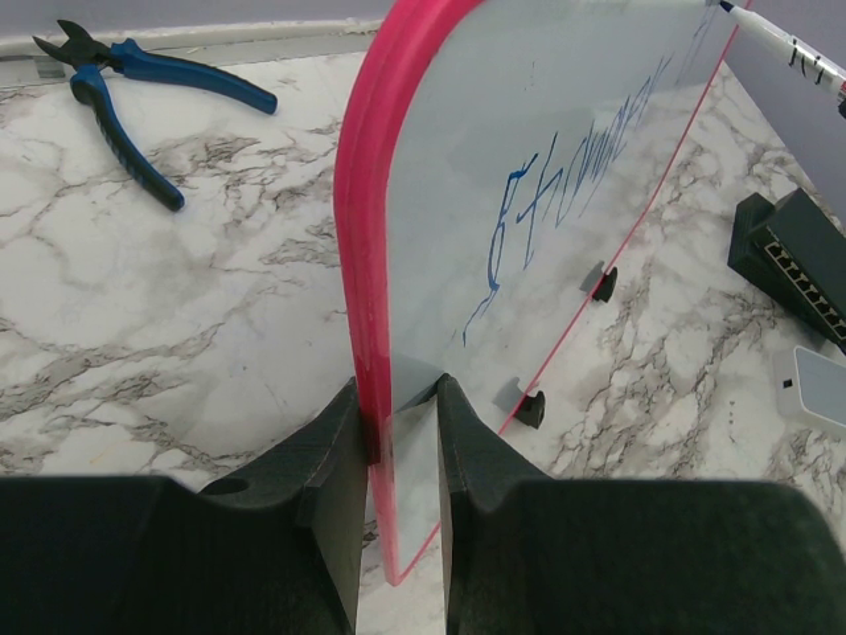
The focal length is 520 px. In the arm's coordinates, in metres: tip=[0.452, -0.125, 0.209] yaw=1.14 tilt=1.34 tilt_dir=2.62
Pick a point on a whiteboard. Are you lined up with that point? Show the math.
Whiteboard: pixel (516, 128)
Spot straight below the gripper: (403, 389)
Offset right in the picture ≈ 0.000 m
Offset up in the picture ≈ 0.033 m
Picture right, in the arm's axes = (cos(yaw), sin(yaw)) = (cos(1.14), sin(1.14)) = (0.418, 0.909)
Picture up, in the arm's axes = (-sin(yaw), cos(yaw)) = (-0.909, 0.418)
Move = offset right * picture right + offset up * picture up = 0.000 * (0.418, 0.909) + 0.033 * (-0.909, 0.418) = (-0.030, 0.014) m
Target = tip + move = (0.452, -0.125) + (-0.030, 0.014) = (0.422, -0.111) m
Length of the move = sqrt((-0.030)^2 + 0.014^2) = 0.033 m
Lined up (within 0.02 m)? 0.033 >= 0.02, so no
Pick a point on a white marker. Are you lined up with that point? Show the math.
White marker: pixel (788, 46)
Spot straight below the gripper: (403, 389)
Offset right in the picture ≈ 0.168 m
Offset up in the picture ≈ 0.171 m
Picture right, in the arm's axes = (cos(yaw), sin(yaw)) = (cos(1.14), sin(1.14)) = (0.418, 0.909)
Picture up, in the arm's axes = (-sin(yaw), cos(yaw)) = (-0.909, 0.418)
Move = offset right * picture right + offset up * picture up = 0.168 * (0.418, 0.909) + 0.171 * (-0.909, 0.418) = (-0.085, 0.224) m
Target = tip + move = (0.452, -0.125) + (-0.085, 0.224) = (0.367, 0.099) m
Length of the move = sqrt((-0.085)^2 + 0.224^2) = 0.240 m
Lined up (within 0.02 m)? 0.240 >= 0.02, so no
